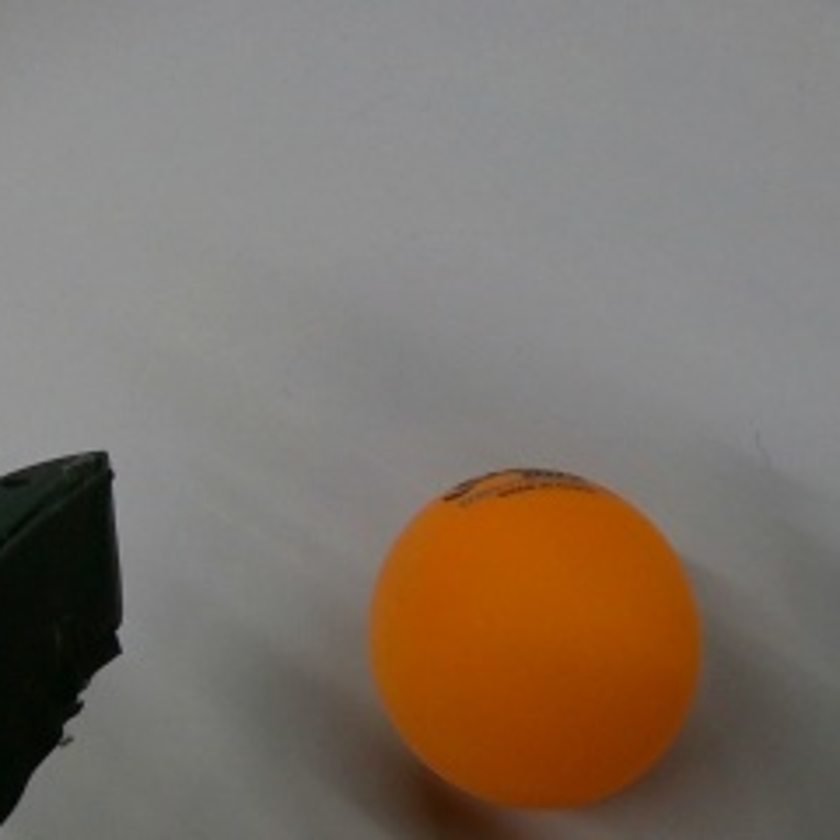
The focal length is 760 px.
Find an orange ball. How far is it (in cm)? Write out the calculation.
Pixel: (533, 607)
Edge pixels: (372, 638), (698, 638)
Apparent size = 698 - 372 = 326 px
True size ~ 3.8 cm
Depth = focal length * true size / apparent size = 760 * 3.8 / 326 = 8.9 cm
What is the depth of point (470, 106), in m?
0.189
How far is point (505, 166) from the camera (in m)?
0.175
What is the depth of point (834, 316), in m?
0.144
